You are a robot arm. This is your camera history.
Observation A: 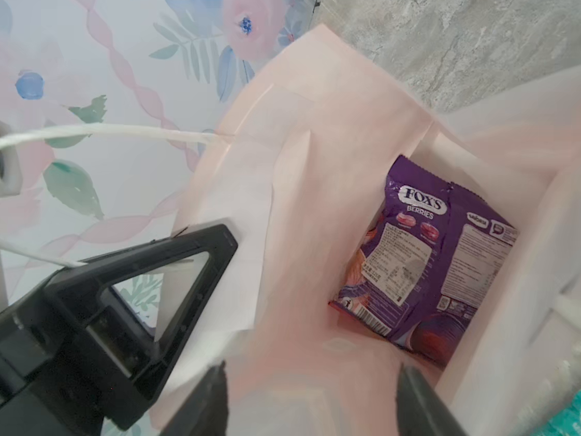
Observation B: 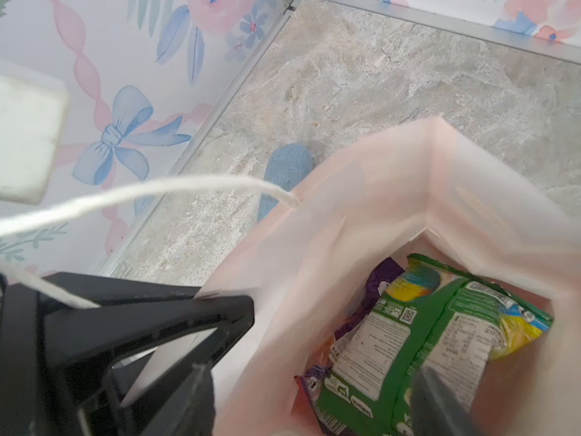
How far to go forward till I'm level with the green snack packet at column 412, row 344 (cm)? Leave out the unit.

12.5

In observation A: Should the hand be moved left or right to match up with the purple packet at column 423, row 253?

right

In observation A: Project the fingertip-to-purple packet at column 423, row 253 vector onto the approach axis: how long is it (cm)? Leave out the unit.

12.6

